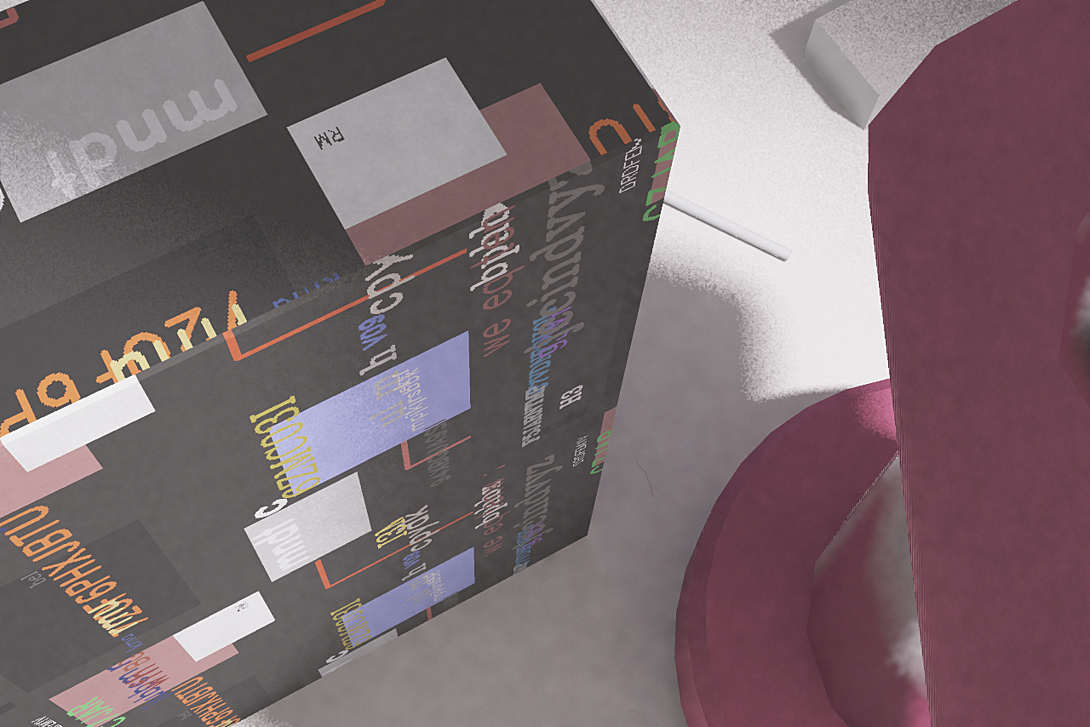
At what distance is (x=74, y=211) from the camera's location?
20.2cm

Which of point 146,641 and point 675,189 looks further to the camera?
point 675,189

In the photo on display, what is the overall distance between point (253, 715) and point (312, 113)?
0.22 m

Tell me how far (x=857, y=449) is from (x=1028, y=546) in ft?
0.60

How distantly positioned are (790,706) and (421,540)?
102mm

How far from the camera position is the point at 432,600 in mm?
376

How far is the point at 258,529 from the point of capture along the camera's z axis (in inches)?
10.42

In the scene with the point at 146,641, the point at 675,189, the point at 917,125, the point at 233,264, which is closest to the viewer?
the point at 233,264

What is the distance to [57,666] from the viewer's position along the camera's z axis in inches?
10.69

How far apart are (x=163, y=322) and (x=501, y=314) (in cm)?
6.1

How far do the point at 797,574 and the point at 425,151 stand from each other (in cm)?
19.7

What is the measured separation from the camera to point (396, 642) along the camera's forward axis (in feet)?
1.28

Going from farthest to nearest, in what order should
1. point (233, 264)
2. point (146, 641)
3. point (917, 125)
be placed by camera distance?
point (146, 641), point (917, 125), point (233, 264)

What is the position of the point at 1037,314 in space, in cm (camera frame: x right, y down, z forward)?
(7.0, -0.7, 20.7)

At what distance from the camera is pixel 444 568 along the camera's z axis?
0.35 m

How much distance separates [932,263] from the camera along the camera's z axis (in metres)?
0.23

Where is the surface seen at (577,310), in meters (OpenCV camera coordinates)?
(0.006, -0.009, 0.253)

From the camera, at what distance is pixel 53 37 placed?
213mm

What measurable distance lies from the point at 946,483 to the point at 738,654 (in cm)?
15.0

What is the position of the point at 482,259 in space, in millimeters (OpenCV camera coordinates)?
(-9, -15, 216)

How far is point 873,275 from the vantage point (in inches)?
17.34

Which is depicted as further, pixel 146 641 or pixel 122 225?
pixel 146 641

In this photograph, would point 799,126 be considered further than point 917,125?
Yes
